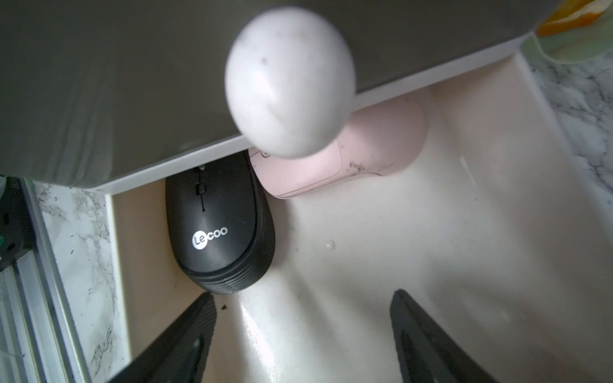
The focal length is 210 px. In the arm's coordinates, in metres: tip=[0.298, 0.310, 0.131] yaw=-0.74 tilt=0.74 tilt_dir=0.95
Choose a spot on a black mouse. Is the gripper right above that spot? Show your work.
Black mouse: at (216, 225)
Where the gripper would land: (312, 277)
Offset right in the image ~ -0.056 m
Offset up in the image ~ 0.037 m
Image right, in the arm's axes = (cos(yaw), sin(yaw)) = (cos(-0.74), sin(-0.74)) = (0.738, -0.674)
Image up, in the arm's axes = (-sin(yaw), cos(yaw)) = (0.674, 0.738)
Move = offset right * image right + offset up * image up = -0.056 * (0.738, -0.674) + 0.037 * (0.674, 0.738) = (-0.016, 0.065) m
Target = tip + move = (0.298, 0.310) + (-0.016, 0.065) = (0.282, 0.375) m
Length of the move = sqrt((-0.016)**2 + 0.065**2) = 0.067 m
Lined up (within 0.02 m)? 0.067 >= 0.02, so no
